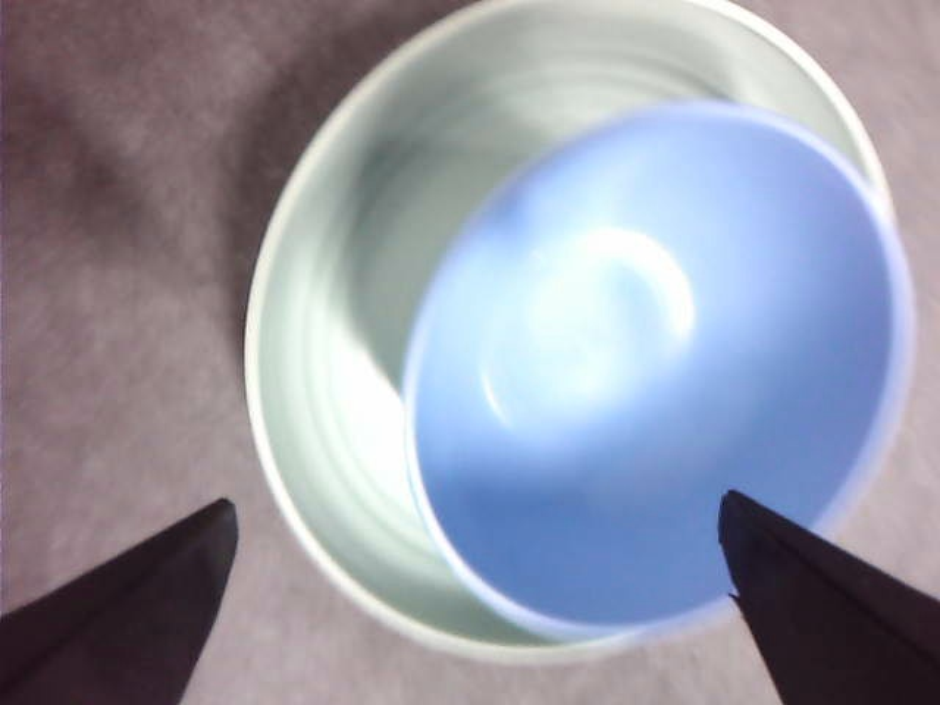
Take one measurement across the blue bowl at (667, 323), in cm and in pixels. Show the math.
Actual size ≈ 13.6 cm
Edge pixels: (429, 528), (872, 197)
Apparent size = sqrt((872 - 429)^2 + (528 - 197)^2) = 553 px
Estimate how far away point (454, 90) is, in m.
0.18
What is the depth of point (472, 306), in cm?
19.7
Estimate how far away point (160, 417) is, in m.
0.19
